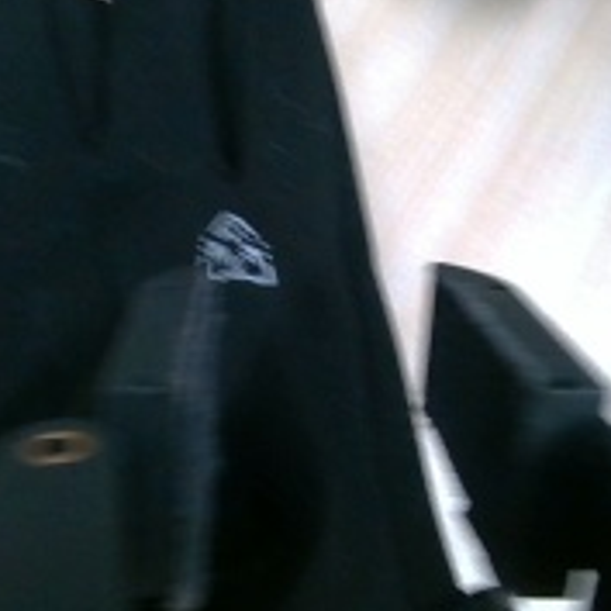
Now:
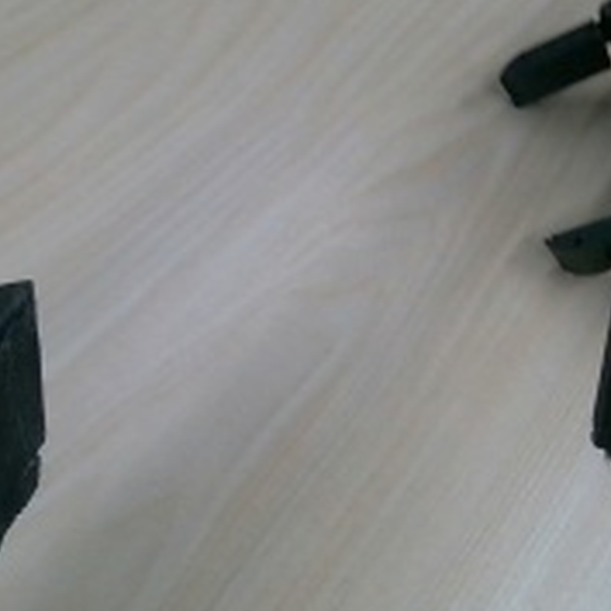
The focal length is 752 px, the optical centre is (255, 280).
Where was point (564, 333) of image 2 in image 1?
[424, 28]
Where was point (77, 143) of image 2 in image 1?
out of view
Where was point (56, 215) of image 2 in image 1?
out of view
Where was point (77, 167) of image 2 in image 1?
out of view
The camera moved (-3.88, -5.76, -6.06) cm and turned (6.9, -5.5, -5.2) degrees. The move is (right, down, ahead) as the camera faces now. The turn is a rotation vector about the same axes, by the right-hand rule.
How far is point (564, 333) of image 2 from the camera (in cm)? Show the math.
In image 1: (424, 28)
Lens distortion: small
Without the rotation = (424, 28) rotated by (-6.9, 5.5, 5.2) degrees = (513, 139)
Shift in y = 139 - 333 = -194 px
Pixels from centre = 139 - 280 = -141 px
Depth = (focal length * move down - pixels from centre * move ahead) / shift = (752 * (-5.76) - (-141) * (-6.06)) / (-194) = (-4331.52 - 854.46) / (-194) = -5185.98 / (-194) = 26.7 cm
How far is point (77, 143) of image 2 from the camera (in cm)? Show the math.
In image 1: out of view, so can't triangulate
Estimated depth ≈ 28.4 cm
